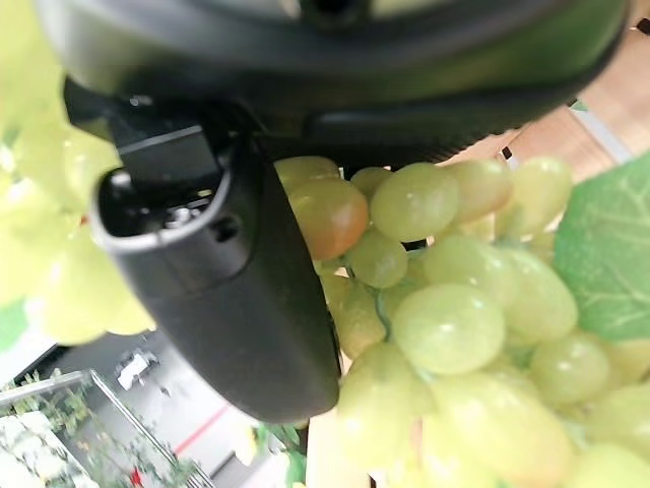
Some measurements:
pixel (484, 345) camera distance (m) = 0.074
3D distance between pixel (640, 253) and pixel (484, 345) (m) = 0.044
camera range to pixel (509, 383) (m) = 0.073
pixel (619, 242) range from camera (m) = 0.075
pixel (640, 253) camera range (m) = 0.073
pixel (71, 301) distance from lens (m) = 0.087
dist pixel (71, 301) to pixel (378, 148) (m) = 0.097
